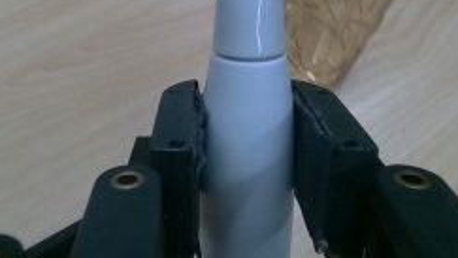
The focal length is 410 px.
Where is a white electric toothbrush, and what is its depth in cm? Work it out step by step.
Location: (247, 196)
Opposite edges: (204, 92), (289, 92)
Size in pixels = 289 - 204 = 85 px
Actual size ≈ 2.0 cm
Distance from the camera = focal length × actual size / size in pixels = 410 × 2.0 / 85 = 9.6 cm
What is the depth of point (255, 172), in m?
0.094
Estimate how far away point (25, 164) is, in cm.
24.1
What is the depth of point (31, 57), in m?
0.279
